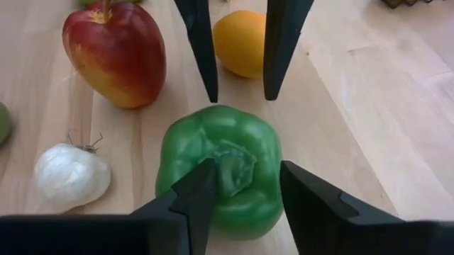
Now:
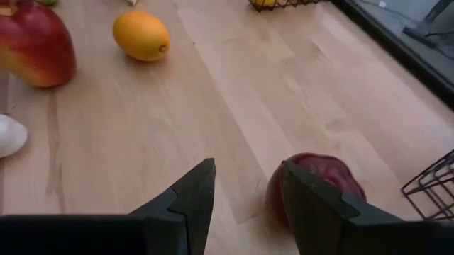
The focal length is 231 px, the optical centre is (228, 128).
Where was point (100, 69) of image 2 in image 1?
[191, 84]
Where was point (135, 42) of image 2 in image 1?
[242, 55]
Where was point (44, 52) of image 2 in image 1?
[136, 68]
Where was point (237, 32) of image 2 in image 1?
[364, 37]
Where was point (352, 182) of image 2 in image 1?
out of view
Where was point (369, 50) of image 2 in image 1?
out of view
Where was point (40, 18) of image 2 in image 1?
[135, 24]
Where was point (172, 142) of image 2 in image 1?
hidden
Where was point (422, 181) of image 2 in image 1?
out of view
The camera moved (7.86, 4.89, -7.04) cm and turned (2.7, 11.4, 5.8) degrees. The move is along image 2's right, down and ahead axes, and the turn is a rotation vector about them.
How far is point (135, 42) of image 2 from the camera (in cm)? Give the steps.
Same point in image 1: (242, 55)
Lens distortion: small
Without the rotation = (242, 55) rotated by (-2.7, -11.4, -5.8) degrees = (189, 67)
Shift in x = 189 - 135 = 54 px
Pixels from centre = 189 - 228 = -39 px
Depth = (focal length * move right - pixels from centre * move ahead) / shift = (231 * 7.86 - (-39) * (-7.04)) / 54 = (1815.66 - 274.56) / 54 = 1541.1 / 54 = 28.5 cm
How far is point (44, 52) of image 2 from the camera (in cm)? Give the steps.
Same point in image 1: (136, 68)
Lens distortion: small
Without the rotation = (136, 68) rotated by (-2.7, -11.4, -5.8) degrees = (73, 87)
Shift in y = 87 - 52 = 35 px
Pixels from centre = 87 - 128 = -41 px
Depth = (focal length * move down - pixels from centre * move ahead) / shift = (231 * 4.89 - (-41) * (-7.04)) / 35 = (1129.59 - 288.64) / 35 = 840.95 / 35 = 24.0 cm
